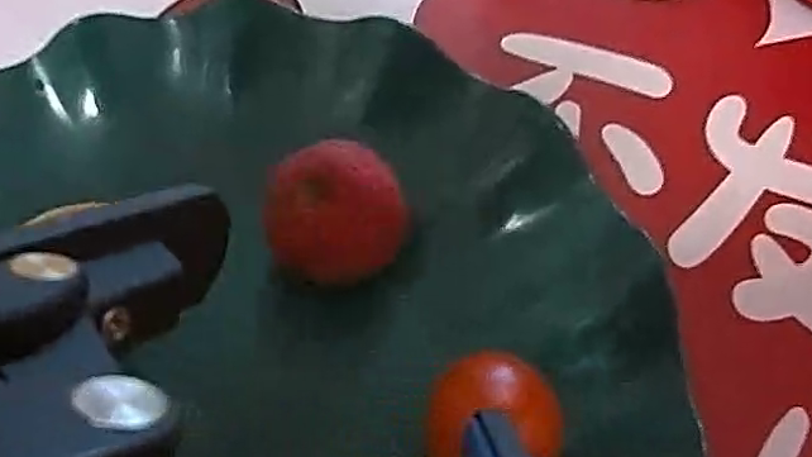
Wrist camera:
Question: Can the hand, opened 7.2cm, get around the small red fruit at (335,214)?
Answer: Yep.

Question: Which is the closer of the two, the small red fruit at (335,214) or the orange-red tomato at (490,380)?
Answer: The orange-red tomato.

